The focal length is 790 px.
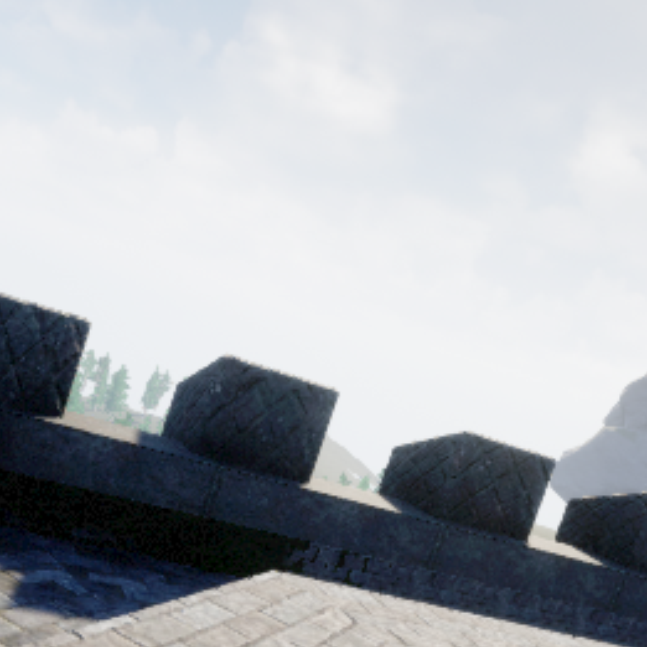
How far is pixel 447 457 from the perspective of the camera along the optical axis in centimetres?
919

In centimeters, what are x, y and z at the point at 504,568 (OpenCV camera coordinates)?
(205, 288, 903)

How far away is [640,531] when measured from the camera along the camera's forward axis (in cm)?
1023

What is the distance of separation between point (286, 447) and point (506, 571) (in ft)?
10.0

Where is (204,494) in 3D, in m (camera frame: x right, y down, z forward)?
(-1.18, 1.73, 7.57)

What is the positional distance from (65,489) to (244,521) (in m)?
1.80

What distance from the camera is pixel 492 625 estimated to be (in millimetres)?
5071

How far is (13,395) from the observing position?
695 cm

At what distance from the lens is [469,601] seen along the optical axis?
890 cm

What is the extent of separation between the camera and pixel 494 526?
30.5 ft

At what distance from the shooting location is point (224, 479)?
25.1ft

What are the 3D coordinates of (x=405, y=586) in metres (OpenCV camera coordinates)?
(0.88, 2.95, 8.55)

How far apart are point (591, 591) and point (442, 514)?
7.24 feet

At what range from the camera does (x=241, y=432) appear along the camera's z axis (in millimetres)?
8005

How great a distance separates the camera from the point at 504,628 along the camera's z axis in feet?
16.8
